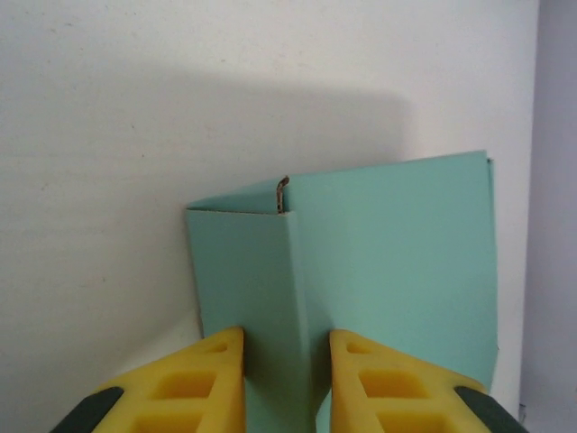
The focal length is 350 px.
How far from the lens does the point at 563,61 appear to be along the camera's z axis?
1.719ft

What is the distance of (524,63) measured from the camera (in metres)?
0.45

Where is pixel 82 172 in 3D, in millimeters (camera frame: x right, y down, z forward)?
(-47, -10, 81)

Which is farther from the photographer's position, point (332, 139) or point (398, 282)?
point (332, 139)

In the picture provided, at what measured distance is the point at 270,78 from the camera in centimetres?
12.4

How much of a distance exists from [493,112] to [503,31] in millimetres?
92

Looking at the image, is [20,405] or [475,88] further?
[475,88]

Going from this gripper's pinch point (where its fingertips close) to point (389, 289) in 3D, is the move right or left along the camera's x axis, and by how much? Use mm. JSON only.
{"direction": "right", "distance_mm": 29}

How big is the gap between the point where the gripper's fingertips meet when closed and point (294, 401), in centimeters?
1.5

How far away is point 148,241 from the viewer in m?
0.09

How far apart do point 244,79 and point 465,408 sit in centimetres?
10.5

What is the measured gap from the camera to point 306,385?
0.08 m

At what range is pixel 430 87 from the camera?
0.23 meters

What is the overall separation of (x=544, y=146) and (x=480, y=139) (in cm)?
31.8

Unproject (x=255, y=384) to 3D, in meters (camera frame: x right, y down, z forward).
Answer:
(-0.007, 0.042, 0.088)

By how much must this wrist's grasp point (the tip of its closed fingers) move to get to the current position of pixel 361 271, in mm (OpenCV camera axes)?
(19, -20, 2)

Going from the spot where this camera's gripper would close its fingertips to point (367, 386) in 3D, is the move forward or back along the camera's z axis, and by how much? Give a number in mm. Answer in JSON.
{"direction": "back", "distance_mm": 22}

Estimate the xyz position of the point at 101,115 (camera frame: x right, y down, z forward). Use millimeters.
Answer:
(-44, -24, 84)

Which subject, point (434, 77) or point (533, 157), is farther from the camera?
point (533, 157)

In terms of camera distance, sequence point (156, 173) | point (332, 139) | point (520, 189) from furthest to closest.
point (520, 189) > point (332, 139) > point (156, 173)

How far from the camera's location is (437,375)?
67 millimetres

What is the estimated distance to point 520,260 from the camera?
0.50 metres

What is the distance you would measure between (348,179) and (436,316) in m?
0.07

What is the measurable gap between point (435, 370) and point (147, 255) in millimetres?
74

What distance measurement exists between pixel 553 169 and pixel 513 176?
6.37 inches

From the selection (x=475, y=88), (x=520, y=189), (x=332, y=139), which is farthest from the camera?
(x=520, y=189)

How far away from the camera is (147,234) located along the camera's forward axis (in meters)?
0.09
